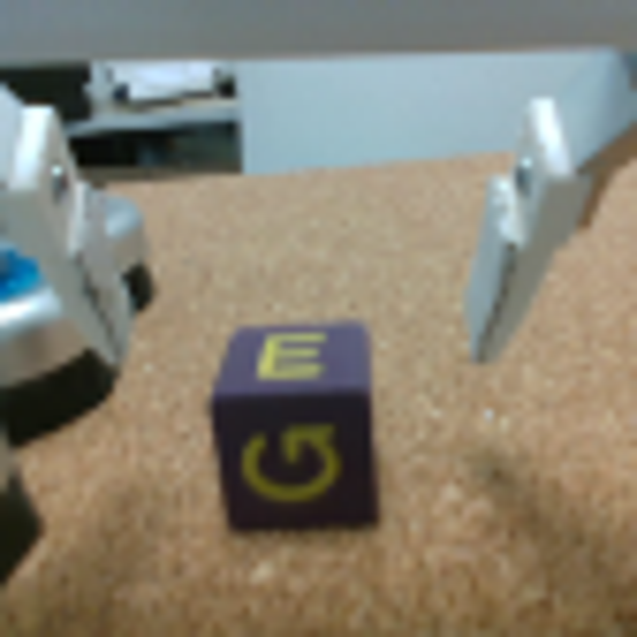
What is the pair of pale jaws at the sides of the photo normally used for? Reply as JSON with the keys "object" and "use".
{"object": "gripper jaws", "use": "grasping and holding objects"}
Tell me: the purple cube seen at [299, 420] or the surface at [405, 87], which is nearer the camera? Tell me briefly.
The purple cube seen at [299, 420] is closer.
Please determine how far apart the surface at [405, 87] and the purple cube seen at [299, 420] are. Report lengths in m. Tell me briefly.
0.84 metres
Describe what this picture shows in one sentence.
A dark purple cube with yellow letters sits on a speckled tan surface between the two open jaws of a gripper.
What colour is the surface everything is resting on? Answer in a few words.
Speckled tan brown
